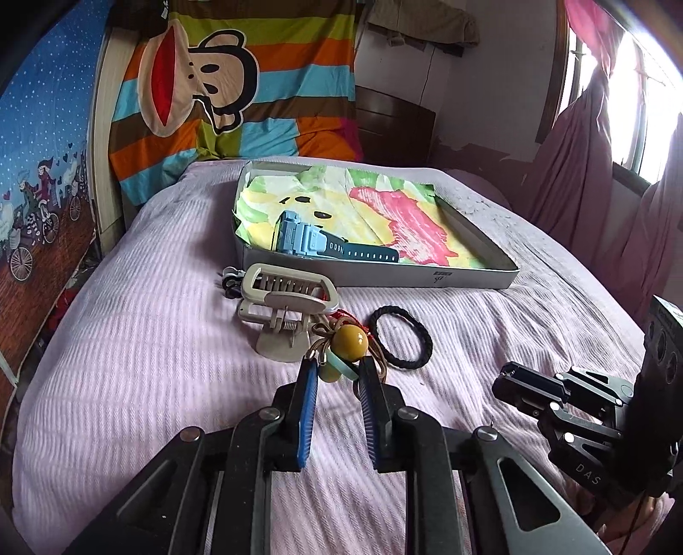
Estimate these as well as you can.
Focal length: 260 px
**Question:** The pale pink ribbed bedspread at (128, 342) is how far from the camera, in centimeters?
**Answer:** Approx. 10.7 cm.

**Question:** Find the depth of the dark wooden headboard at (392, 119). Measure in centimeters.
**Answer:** Approx. 142.0 cm.

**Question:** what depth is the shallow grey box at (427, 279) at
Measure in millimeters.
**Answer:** Approx. 242 mm.

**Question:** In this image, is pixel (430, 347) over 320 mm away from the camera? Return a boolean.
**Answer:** False

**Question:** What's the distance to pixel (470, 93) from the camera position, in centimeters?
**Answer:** Approx. 116.0 cm.

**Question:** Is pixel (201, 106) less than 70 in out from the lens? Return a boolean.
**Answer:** True

